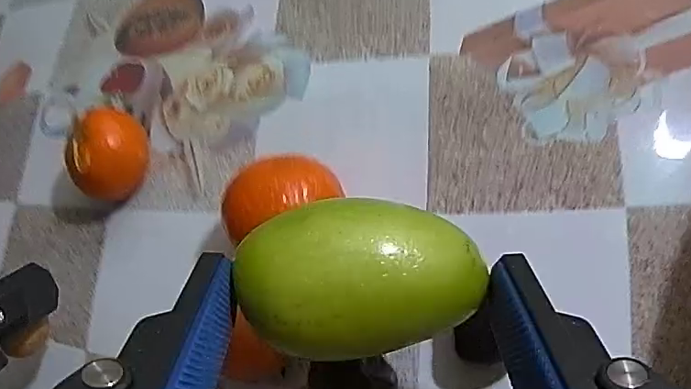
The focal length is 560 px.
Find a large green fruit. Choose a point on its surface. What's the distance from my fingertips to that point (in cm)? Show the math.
Where the fingertips would meet: at (362, 276), depth ~ 12.9 cm
Large green fruit: at (337, 279), depth ~ 10.4 cm
Forward = object depth - fingertip depth = 10.4 - 12.9 = -2.5 cm
Right of the fingertips ~ -0.5 cm
Down from the fingertips ~ -0.7 cm
Distance = sqrt(forward**2 + right**2 + down**2) = sqrt((-2.5)**2 + (-0.5)**2 + (-0.7)**2) = 2.6 cm
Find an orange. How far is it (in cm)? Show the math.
Position in the image: (266, 188)
Edges: (222, 213), (325, 167)
Size in the image = sqrt((325 - 222)**2 + (213 - 167)**2) = 113 px
Actual size ~ 3.5 cm
Depth = focal length * actual size / size in the image = 560 * 3.5 / 113 = 17.3 cm
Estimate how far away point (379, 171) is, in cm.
19.6
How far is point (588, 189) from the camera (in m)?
0.172
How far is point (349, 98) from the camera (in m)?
0.211
